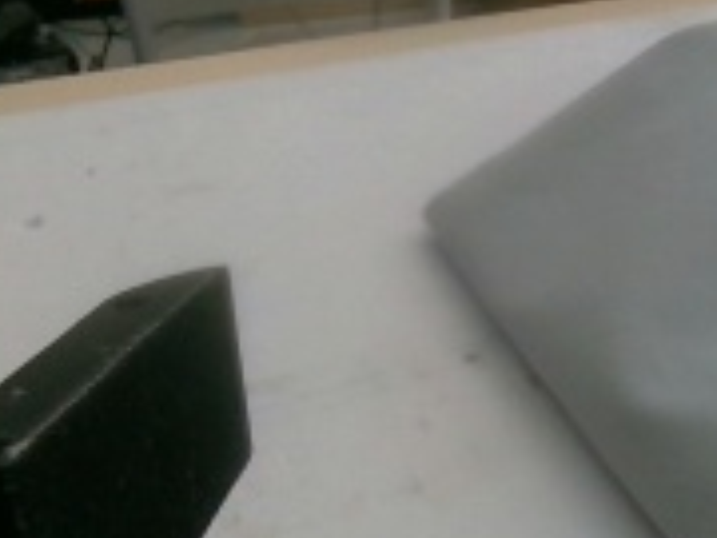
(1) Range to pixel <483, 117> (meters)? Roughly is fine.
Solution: Its depth is about 0.33 m.
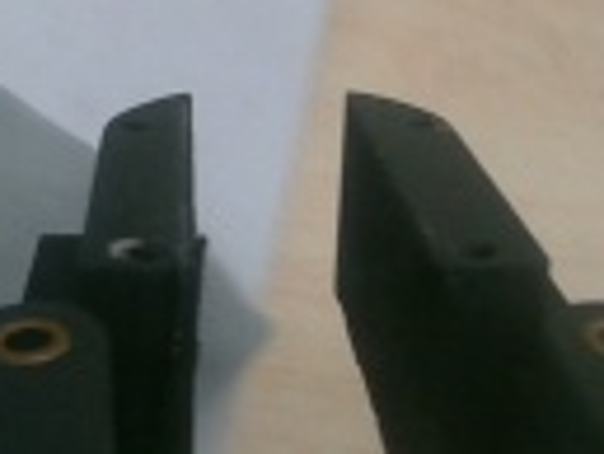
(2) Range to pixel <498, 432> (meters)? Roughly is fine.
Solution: Its depth is about 0.08 m.
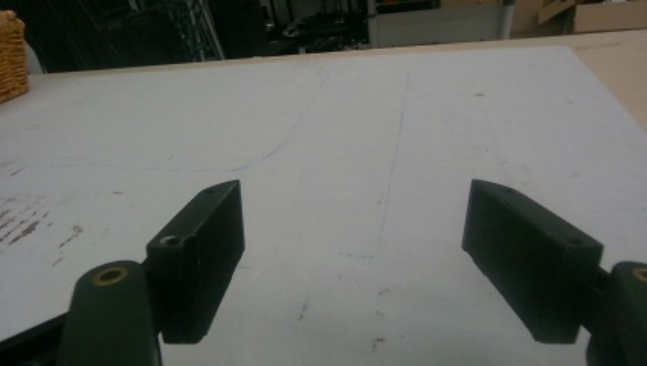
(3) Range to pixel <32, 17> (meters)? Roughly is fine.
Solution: Its depth is about 1.10 m.
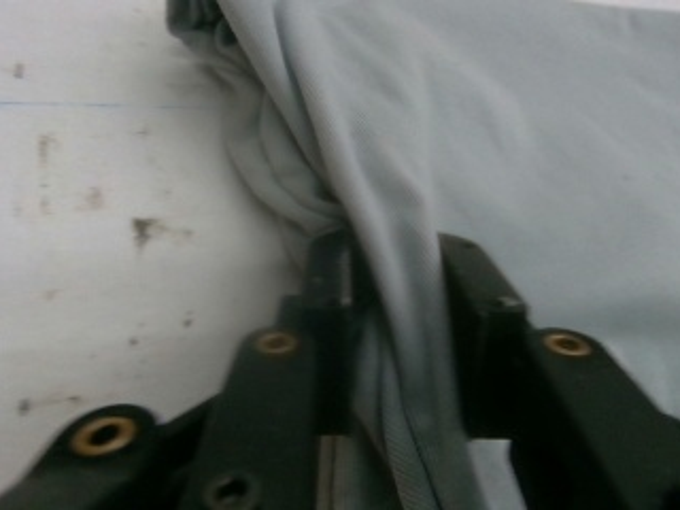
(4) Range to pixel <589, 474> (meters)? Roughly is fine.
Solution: Its depth is about 0.05 m.
